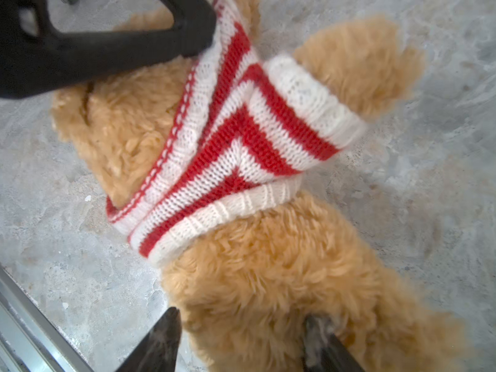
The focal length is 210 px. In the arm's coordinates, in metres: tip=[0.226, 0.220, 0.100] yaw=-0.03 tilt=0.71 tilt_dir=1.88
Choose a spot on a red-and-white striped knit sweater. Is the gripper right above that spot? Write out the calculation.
Red-and-white striped knit sweater: at (232, 145)
Going straight down, the gripper lands at: (262, 284)
Gap right in the picture ≈ 0.007 m, ignoring height (the point only appears left of the landing spot because of the viewpoint)
Gap up in the picture ≈ 0.066 m
Picture right, in the arm's axes = (cos(yaw), sin(yaw)) = (cos(-0.03), sin(-0.03)) = (1.000, -0.030)
Picture up, in the arm's axes = (-sin(yaw), cos(yaw)) = (0.030, 1.000)
Move = gap right × picture right + gap up × picture up = 0.007 × (1.000, -0.030) + 0.066 × (0.030, 1.000) = (0.009, 0.066) m
New position = tip + move = (0.226, 0.220) + (0.009, 0.066) = (0.235, 0.286) m
Distance to move = √(0.009² + 0.066²) = 0.067 m
Lined up (within 0.02 m)? 0.067 ≥ 0.02, so no
